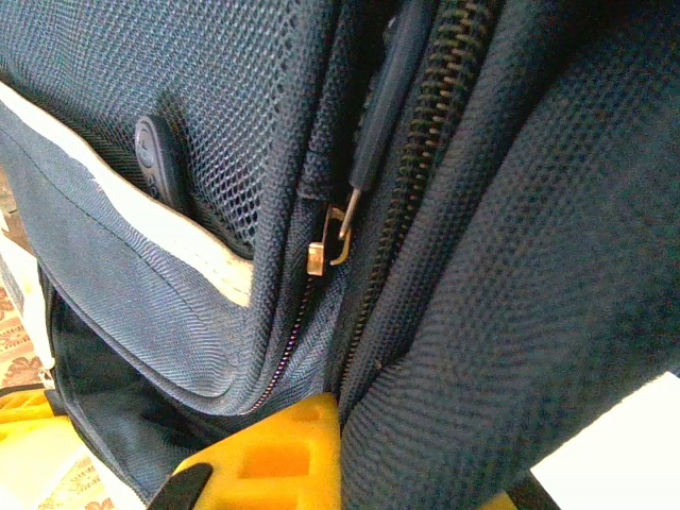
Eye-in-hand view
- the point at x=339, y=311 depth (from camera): 9 centimeters
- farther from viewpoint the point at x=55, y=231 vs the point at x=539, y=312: the point at x=55, y=231
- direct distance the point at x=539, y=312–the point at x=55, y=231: 16 centimeters
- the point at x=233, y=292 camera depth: 9 centimeters
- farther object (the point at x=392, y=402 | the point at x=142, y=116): the point at x=142, y=116
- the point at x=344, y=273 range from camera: 8 centimeters
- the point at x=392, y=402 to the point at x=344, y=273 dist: 3 centimeters
